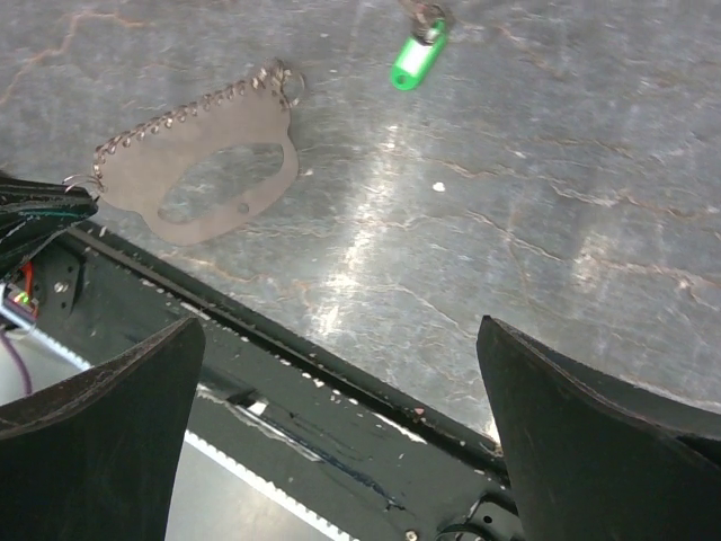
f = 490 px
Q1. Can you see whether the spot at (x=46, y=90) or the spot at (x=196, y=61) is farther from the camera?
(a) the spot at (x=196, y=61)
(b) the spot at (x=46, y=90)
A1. (b)

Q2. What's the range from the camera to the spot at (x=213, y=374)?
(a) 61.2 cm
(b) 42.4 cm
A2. (b)

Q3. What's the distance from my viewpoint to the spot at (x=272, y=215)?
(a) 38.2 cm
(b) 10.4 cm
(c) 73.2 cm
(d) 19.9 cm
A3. (a)

